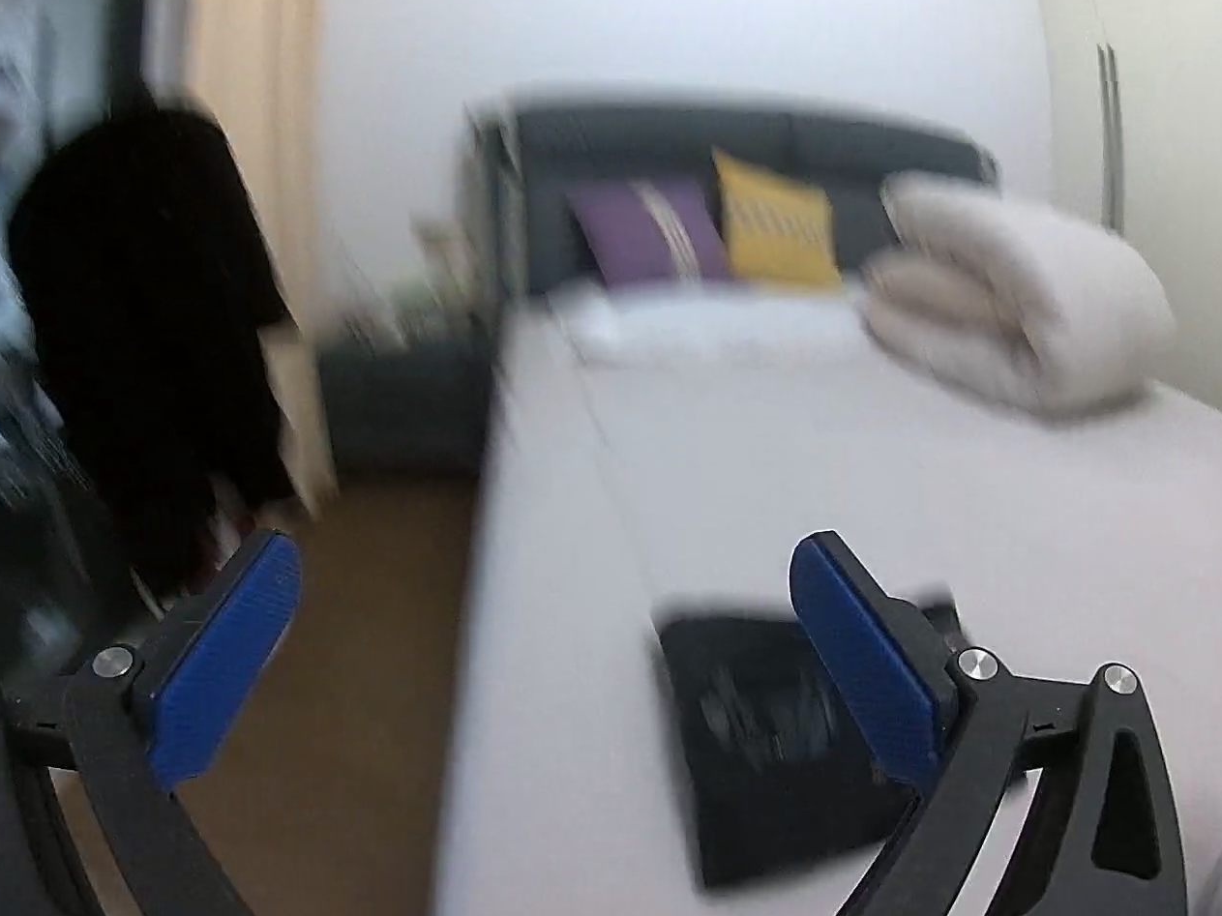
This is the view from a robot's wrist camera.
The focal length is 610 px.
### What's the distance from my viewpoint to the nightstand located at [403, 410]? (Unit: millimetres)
1609 millimetres

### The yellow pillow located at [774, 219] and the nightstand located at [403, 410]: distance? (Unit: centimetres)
116.5 centimetres

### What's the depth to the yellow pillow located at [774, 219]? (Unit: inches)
62.8 inches

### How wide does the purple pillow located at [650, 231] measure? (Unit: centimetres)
35.9 centimetres

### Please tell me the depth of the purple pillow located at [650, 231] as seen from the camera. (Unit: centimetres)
156.4 centimetres

